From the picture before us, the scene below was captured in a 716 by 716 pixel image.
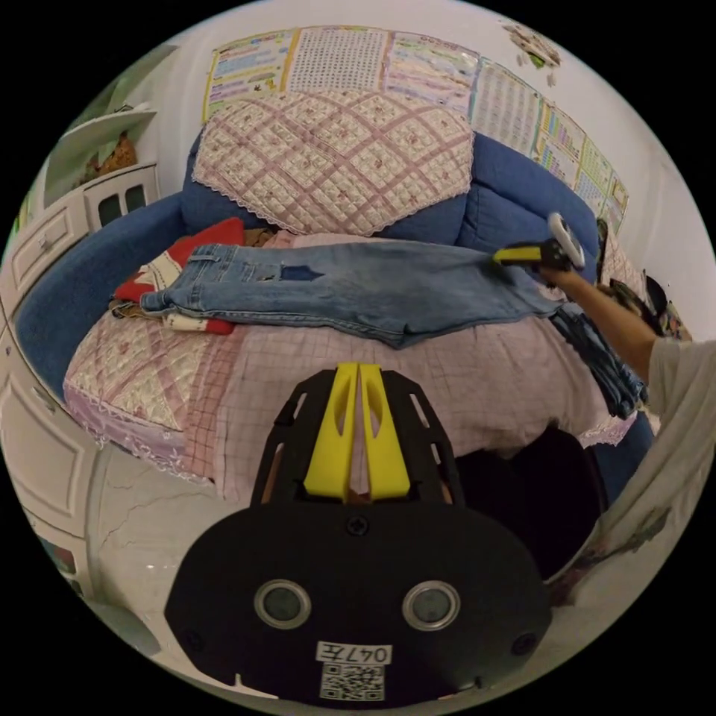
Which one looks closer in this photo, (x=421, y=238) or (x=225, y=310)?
(x=225, y=310)

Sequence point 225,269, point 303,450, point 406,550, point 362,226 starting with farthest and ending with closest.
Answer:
1. point 362,226
2. point 225,269
3. point 303,450
4. point 406,550

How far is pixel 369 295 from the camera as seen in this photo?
43.5 centimetres

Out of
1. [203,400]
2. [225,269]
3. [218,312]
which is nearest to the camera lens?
[203,400]

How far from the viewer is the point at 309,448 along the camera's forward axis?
73 mm

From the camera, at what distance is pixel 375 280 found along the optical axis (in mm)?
492

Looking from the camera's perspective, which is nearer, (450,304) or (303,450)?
(303,450)

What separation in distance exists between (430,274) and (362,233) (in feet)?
1.016

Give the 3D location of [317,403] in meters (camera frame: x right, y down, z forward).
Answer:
(-0.020, 0.017, 0.092)

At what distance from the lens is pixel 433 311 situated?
44.7 cm

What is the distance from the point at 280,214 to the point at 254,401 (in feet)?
2.225

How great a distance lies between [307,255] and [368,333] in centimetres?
33.1

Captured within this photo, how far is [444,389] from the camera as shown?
318 mm

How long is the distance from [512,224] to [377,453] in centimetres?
108.8

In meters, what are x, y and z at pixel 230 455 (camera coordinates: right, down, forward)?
(-0.164, 0.113, 0.220)

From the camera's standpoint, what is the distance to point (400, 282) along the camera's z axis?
20.03 inches

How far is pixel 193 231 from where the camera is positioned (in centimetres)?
57.8

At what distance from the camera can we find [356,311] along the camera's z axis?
375mm

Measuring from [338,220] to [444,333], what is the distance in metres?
0.555

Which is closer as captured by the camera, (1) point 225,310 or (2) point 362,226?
(1) point 225,310

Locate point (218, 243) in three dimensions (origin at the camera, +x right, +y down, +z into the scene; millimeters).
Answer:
(-400, -340, 453)

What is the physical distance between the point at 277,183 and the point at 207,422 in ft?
2.505

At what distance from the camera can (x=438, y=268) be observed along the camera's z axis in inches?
23.95
